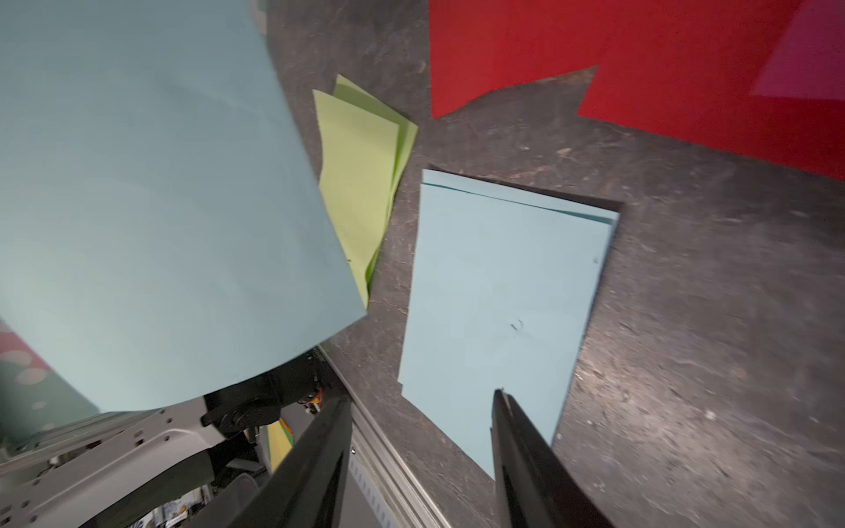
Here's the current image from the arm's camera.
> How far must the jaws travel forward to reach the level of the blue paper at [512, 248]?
13 cm along the approach axis.
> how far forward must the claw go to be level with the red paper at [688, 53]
10 cm more.
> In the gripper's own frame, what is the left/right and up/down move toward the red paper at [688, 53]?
The gripper should go 12 cm to the right and 10 cm up.
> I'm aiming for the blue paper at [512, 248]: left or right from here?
Right, that's it.
